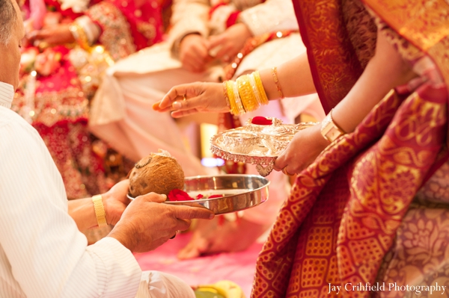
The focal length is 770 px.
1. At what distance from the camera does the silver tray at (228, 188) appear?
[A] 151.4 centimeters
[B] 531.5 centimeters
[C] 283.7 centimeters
[A]
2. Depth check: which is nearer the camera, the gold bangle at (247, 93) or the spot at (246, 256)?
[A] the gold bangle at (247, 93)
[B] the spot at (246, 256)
[A]
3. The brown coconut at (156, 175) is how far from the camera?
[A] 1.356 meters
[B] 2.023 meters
[A]
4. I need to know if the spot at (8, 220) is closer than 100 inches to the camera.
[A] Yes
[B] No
[A]
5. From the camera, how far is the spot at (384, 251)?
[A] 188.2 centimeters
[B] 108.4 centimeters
[B]
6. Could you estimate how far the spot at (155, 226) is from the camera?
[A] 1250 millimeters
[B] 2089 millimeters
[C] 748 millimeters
[A]
